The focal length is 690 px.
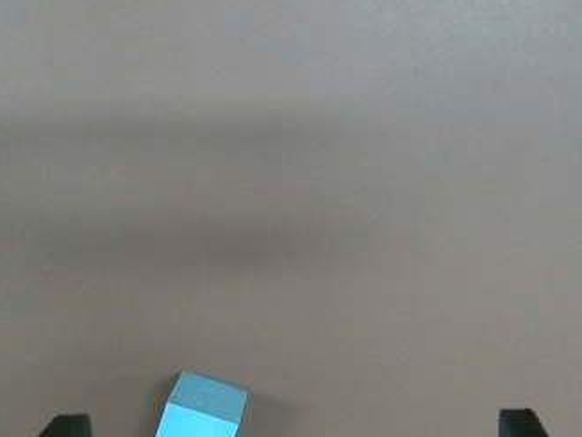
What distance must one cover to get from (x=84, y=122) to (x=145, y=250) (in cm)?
12.0

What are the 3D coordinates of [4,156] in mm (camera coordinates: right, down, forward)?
(-241, -54, 600)

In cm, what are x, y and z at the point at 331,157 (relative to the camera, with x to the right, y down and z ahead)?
(3.4, -5.1, 57.7)

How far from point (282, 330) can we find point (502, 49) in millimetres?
305

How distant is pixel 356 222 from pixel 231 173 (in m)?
0.113

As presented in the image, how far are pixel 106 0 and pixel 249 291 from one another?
27.1 cm

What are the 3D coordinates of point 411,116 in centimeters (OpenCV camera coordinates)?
(10.0, -8.4, 56.3)

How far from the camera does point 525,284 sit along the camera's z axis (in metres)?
0.590

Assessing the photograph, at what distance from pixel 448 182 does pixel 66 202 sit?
325 mm

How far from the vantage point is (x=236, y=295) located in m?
0.613

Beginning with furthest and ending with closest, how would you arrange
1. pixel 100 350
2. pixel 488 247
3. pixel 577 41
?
pixel 100 350
pixel 488 247
pixel 577 41

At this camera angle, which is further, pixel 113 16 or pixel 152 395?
pixel 152 395

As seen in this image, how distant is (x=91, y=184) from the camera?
0.600 meters

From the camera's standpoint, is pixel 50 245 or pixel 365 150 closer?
pixel 365 150

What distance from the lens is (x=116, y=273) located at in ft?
2.024

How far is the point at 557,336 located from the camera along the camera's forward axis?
23.59 inches

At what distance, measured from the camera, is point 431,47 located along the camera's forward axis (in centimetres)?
54.8

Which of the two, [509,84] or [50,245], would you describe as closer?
[509,84]

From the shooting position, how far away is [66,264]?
2.030 feet

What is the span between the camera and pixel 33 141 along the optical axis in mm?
595

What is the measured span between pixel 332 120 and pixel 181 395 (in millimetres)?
263

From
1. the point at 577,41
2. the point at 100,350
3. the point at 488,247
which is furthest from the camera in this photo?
the point at 100,350

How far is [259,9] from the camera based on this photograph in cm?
55.3
